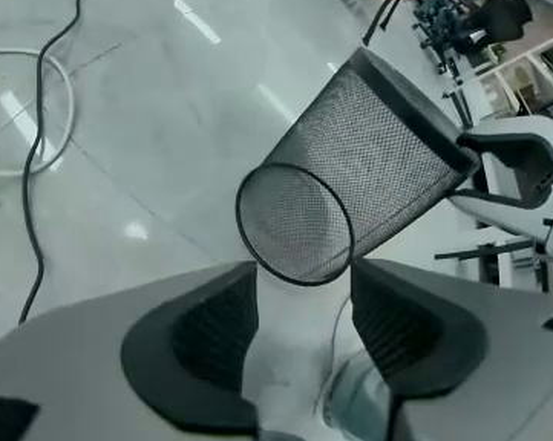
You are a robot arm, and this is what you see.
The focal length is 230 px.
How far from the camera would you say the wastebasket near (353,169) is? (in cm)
20.6cm
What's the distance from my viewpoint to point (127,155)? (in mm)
302mm
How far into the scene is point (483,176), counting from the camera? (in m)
1.361m
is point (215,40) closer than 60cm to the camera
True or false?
true
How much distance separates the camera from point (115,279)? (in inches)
11.3in
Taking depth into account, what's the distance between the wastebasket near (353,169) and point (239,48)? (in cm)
42.0cm
